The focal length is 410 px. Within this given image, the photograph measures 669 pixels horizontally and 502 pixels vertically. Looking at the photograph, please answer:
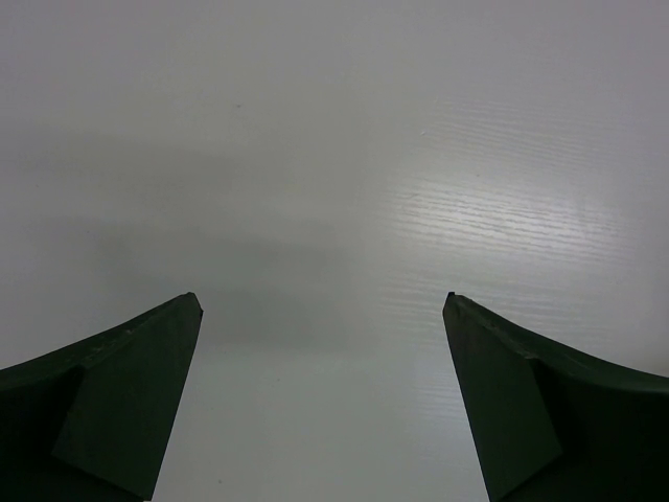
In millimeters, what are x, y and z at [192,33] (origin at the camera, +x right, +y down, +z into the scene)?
(-90, -135, 252)

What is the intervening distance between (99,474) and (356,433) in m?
0.216

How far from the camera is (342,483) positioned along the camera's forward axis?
11.21 inches

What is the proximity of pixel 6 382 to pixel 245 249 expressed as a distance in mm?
195

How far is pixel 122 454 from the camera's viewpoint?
0.098m

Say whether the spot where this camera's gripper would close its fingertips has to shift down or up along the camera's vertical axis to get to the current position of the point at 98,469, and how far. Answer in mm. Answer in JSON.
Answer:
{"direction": "down", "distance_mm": 29}

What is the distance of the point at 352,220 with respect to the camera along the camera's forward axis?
10.43 inches

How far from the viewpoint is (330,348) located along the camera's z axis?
0.274 meters

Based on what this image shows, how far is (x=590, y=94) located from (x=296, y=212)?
0.201m

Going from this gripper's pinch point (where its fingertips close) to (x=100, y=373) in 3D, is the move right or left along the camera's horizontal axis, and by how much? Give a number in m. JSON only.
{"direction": "left", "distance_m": 0.046}

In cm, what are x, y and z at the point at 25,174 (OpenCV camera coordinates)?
(-20.1, -5.0, 26.0)

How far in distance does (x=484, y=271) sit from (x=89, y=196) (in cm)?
26.2

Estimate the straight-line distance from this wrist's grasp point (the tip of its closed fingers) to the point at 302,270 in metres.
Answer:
0.120

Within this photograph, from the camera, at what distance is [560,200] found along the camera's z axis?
26.5 cm

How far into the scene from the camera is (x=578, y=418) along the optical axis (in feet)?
0.216

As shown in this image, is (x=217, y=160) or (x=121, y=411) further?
(x=217, y=160)

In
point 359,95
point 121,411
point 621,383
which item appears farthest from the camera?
point 359,95

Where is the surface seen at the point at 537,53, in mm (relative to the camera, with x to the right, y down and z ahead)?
(125, -124, 254)

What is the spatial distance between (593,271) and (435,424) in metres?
0.148

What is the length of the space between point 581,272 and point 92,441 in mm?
283

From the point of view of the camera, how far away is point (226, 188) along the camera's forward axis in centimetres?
26.2

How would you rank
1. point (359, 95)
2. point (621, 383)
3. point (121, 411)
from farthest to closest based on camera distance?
point (359, 95) > point (121, 411) > point (621, 383)

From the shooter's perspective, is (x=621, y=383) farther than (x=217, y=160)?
No

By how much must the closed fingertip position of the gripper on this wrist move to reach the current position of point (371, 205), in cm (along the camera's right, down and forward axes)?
(2.8, -4.8, 11.5)

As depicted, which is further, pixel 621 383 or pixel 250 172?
pixel 250 172

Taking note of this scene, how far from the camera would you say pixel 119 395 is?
0.097 meters

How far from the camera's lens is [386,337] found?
27.4 centimetres
